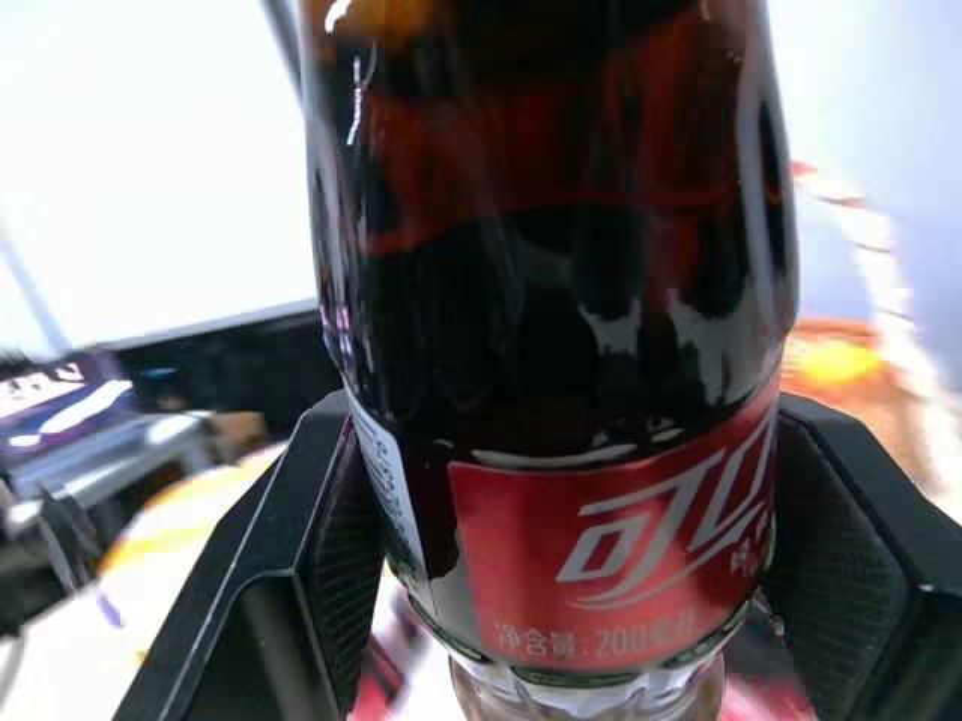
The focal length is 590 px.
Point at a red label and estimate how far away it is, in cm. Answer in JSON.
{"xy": [603, 570], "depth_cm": 5.8}
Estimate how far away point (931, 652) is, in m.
0.055
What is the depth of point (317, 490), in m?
0.065
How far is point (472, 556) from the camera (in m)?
0.060
